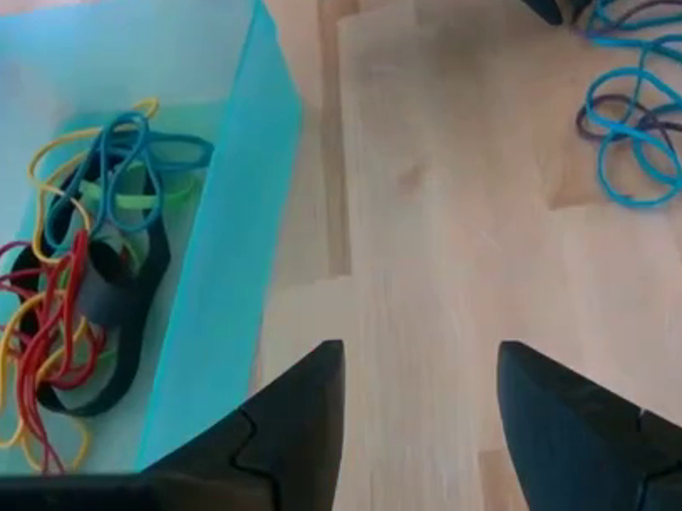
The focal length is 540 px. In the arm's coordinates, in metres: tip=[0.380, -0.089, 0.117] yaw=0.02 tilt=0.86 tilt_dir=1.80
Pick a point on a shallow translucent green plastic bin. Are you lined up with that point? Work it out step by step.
Shallow translucent green plastic bin: at (46, 69)
Spot straight below the gripper: (468, 451)
Offset right in the picture: about -0.213 m
Offset up in the picture: about 0.206 m
Picture right, in the arm's axes = (cos(yaw), sin(yaw)) = (cos(0.02), sin(0.02)) = (1.000, 0.020)
Picture up, in the arm's axes = (-sin(yaw), cos(yaw)) = (-0.020, 1.000)
Move = offset right * picture right + offset up * picture up = -0.213 * (1.000, 0.020) + 0.206 * (-0.020, 1.000) = (-0.217, 0.202) m
New position = tip + move = (0.380, -0.089) + (-0.217, 0.202) = (0.163, 0.113) m
Distance to move = sqrt((-0.217)^2 + 0.202^2) = 0.296 m
Lined up (within 0.02 m)? 0.296 >= 0.02, so no
